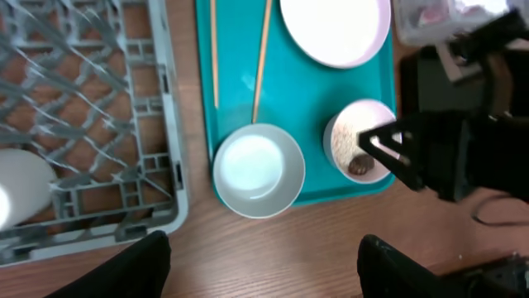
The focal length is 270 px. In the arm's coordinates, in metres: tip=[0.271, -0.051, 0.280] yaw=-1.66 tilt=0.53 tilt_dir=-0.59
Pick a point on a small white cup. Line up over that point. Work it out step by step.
Small white cup: pixel (20, 186)
Going straight down, the gripper lands at: (207, 174)
Offset right in the image ≈ -0.173 m
Offset up in the image ≈ -0.001 m
Image right, in the arm's axes = (cos(yaw), sin(yaw)) = (cos(-1.66), sin(-1.66)) = (-0.089, -0.996)
Image up, in the arm's axes = (-sin(yaw), cos(yaw)) = (0.996, -0.089)
Move = offset right · image right + offset up · image up = -0.173 · (-0.089, -0.996) + (-0.001) · (0.996, -0.089) = (0.014, 0.172) m
Goal = tip + move = (0.271, -0.051) + (0.014, 0.172) = (0.285, 0.121) m
Length of the move = √(0.014² + 0.172²) = 0.173 m
Lined up before moving (within 0.02 m)? 0.173 ≥ 0.02, so no
